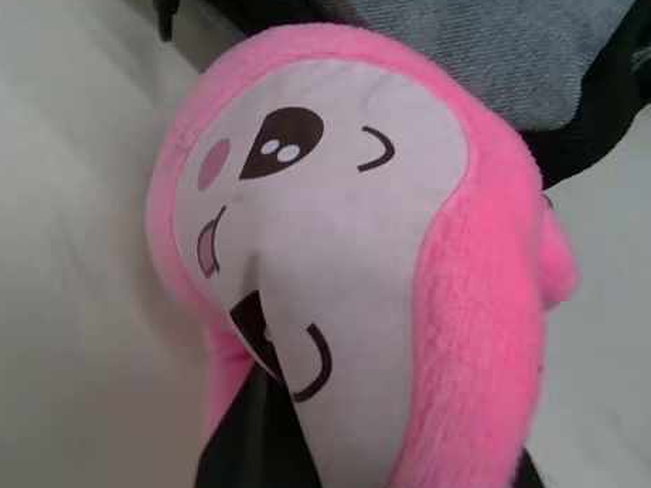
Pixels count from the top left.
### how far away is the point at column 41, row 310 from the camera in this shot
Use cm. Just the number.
11.2

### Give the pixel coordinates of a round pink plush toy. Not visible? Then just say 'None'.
column 360, row 224

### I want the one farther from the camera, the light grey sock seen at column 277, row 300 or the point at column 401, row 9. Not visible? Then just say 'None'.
None

